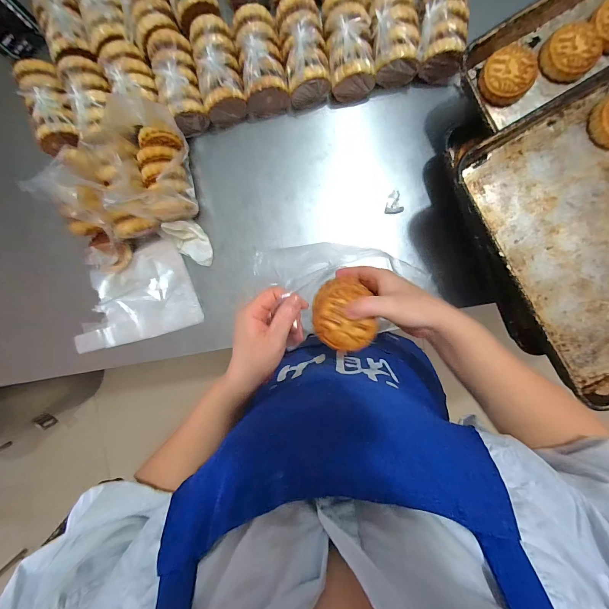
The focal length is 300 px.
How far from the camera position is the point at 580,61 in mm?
445

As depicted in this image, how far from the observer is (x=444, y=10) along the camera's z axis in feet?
1.605

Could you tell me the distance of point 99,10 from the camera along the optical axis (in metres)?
0.513

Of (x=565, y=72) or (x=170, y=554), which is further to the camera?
(x=565, y=72)

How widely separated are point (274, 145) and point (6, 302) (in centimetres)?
104.0

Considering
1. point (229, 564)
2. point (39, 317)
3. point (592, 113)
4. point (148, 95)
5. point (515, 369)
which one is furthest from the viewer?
point (39, 317)

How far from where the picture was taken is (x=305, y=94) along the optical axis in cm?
54.2

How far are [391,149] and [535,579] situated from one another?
616 millimetres

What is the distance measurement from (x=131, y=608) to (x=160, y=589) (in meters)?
0.016

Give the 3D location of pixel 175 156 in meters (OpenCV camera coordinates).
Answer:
(-0.231, -0.265, 0.535)

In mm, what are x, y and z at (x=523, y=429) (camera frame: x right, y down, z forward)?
(222, 127, 302)

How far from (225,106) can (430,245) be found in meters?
0.460

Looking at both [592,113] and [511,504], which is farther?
[592,113]

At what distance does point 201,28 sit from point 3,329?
43.26 inches

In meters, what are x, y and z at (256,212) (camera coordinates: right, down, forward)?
(-0.095, -0.183, 0.594)

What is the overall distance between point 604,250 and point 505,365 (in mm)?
289

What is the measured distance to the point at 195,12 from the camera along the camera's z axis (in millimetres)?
522

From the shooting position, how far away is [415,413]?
0.274 metres

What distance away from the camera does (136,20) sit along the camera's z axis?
0.526m

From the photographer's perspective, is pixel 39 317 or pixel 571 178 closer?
pixel 571 178

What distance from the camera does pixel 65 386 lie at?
4.294ft

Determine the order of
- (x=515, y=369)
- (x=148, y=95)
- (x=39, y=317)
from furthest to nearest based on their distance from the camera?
(x=39, y=317), (x=148, y=95), (x=515, y=369)

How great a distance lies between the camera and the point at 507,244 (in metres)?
0.445
